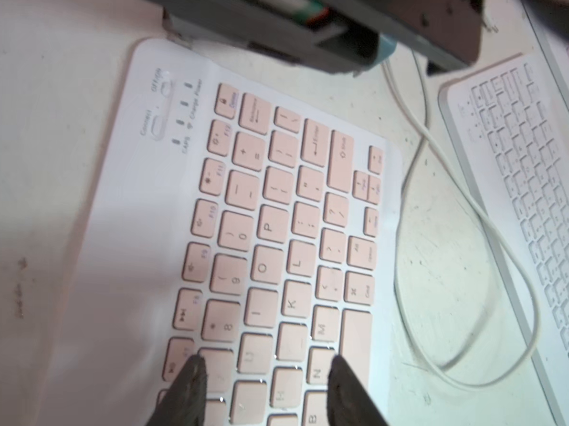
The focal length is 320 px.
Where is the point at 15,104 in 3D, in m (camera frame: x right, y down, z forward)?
(-0.093, -0.035, 0.102)

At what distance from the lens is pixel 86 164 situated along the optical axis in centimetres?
11.1

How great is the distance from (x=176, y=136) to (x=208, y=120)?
16 millimetres

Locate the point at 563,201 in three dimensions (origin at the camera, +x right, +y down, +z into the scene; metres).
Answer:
(0.238, -0.010, 0.290)

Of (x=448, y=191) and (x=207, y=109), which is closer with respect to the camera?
(x=207, y=109)

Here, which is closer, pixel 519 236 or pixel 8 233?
pixel 8 233

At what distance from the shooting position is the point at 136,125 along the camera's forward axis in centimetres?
12.0

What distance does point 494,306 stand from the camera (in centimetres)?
22.8

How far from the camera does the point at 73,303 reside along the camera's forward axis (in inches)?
4.17

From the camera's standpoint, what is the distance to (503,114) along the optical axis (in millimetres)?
257

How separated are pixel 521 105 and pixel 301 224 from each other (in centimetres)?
23.8

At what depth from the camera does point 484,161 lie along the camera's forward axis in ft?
0.774

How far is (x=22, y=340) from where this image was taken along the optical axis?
0.323ft

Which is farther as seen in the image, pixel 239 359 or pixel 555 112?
pixel 555 112

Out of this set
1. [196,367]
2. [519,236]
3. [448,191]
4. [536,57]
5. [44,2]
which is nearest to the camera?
[196,367]

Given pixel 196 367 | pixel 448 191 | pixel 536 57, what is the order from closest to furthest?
pixel 196 367 → pixel 448 191 → pixel 536 57

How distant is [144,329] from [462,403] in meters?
0.187

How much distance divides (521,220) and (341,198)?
6.65 inches

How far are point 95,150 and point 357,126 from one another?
5.26 inches

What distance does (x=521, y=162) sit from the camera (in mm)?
263

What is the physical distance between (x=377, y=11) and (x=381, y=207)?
0.429ft

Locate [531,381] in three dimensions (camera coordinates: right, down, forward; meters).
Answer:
(0.169, 0.108, 0.239)

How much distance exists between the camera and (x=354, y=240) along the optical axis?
0.172m
